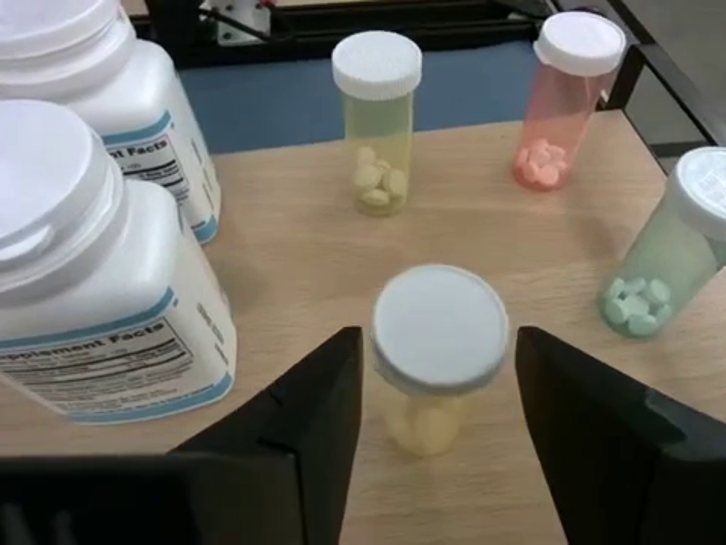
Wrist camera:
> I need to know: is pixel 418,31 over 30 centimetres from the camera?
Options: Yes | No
Yes
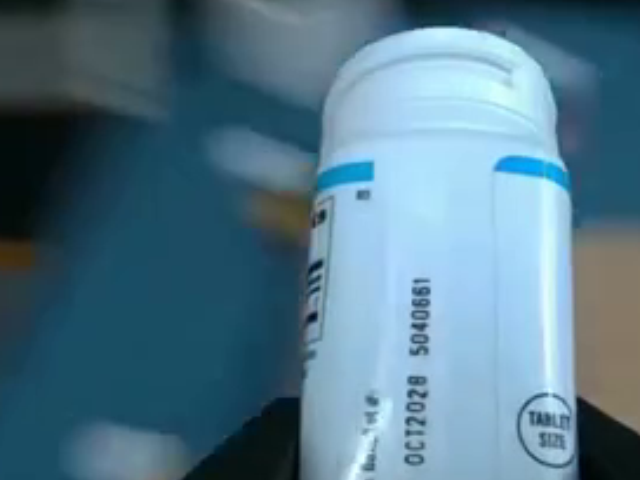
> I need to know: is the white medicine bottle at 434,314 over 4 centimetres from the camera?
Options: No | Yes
Yes
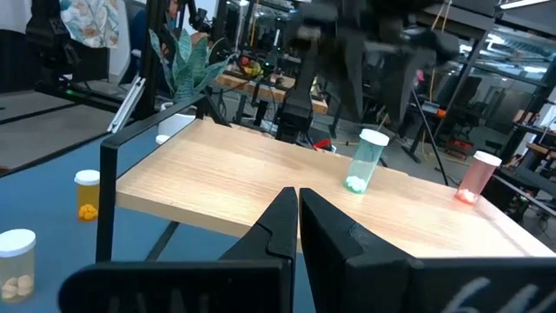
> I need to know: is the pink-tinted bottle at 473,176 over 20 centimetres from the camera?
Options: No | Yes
Yes
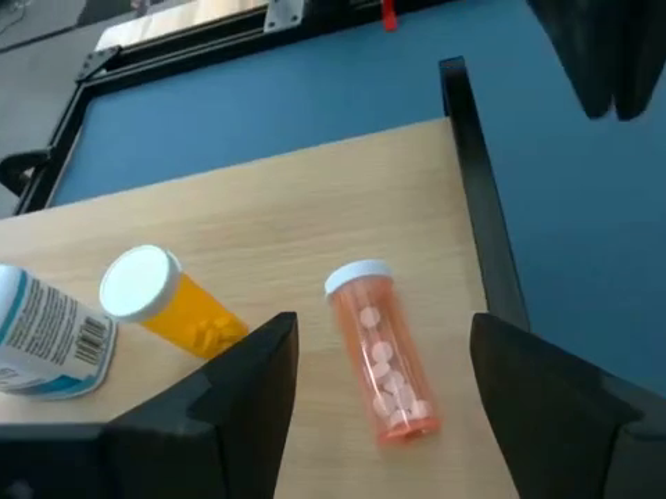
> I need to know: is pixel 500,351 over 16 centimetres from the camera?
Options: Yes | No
No
